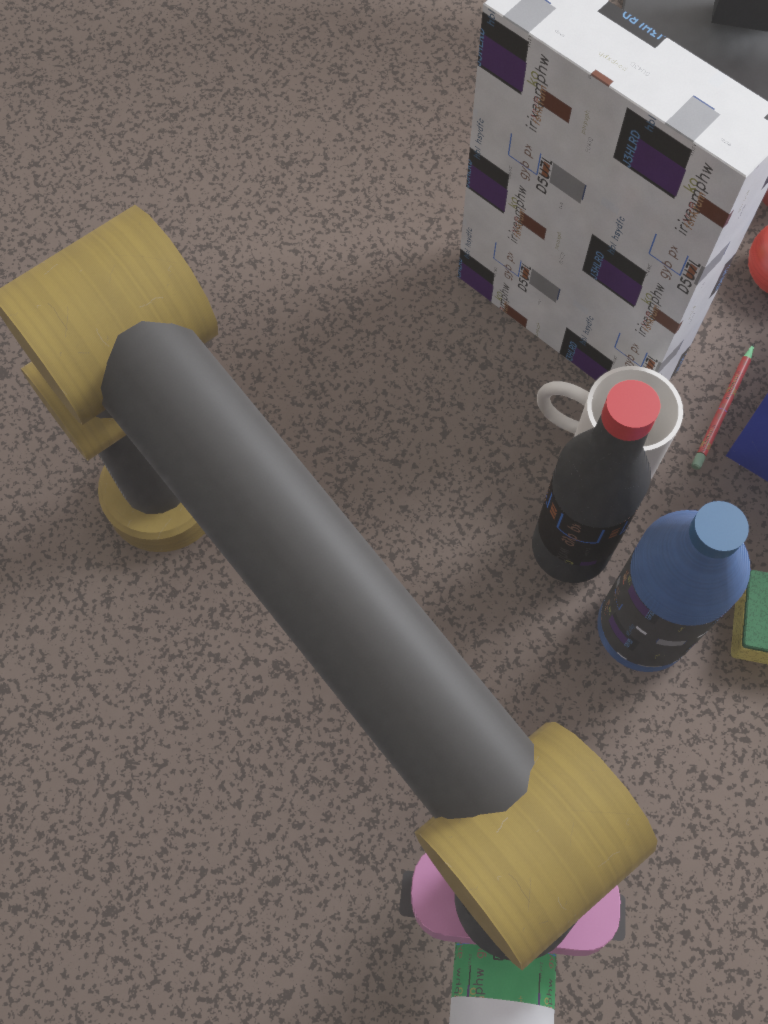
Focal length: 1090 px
farther from camera: the pen at <722, 410> or the box at <605, 181>?
(1) the box (2) the pen
Answer: 2
What depth does the camera see the bottle at <597, 487> at?
(1) 66.9 cm (2) 34.4 cm
Answer: 1
I need the depth offset of point <567, 993> relative to point <49, 321>, please.
(1) 26.6 cm (2) 47.1 cm
Answer: 1
distance from camera to point <713, 63>?
(1) 216.0 cm (2) 98.6 cm
Answer: 2
